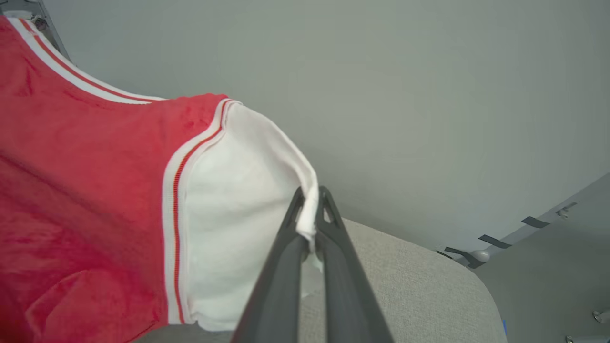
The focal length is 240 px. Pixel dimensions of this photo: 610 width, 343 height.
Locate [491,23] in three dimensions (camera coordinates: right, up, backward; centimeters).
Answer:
(22.2, 17.3, -26.5)

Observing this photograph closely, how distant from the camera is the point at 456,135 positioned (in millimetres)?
374

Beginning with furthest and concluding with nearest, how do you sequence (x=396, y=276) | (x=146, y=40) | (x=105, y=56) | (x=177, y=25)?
(x=105, y=56) → (x=146, y=40) → (x=177, y=25) → (x=396, y=276)

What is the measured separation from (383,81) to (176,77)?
42.5cm

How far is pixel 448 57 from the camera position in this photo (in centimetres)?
30.5

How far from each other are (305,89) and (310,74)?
3.0cm

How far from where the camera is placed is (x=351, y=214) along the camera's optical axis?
59.5cm

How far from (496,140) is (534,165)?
0.08 meters

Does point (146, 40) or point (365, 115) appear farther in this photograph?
point (146, 40)

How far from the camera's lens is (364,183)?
51.4 cm

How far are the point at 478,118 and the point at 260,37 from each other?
0.36m

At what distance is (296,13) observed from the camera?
335mm

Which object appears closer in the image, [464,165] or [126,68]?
[464,165]

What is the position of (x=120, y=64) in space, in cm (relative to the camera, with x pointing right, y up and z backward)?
(-42.4, 24.6, -52.9)

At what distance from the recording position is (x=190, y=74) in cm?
47.8

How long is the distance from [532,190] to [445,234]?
197 mm

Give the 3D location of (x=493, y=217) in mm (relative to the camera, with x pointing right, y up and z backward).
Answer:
(379, -95, -457)

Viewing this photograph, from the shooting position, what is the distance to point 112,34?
47.8 centimetres

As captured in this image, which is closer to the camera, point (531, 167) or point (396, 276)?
point (396, 276)

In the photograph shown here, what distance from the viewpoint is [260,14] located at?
0.35 metres

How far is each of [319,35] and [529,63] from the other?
27.3cm

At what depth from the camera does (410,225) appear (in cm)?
55.4

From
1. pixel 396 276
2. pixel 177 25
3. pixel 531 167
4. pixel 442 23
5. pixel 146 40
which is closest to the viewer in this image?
pixel 442 23
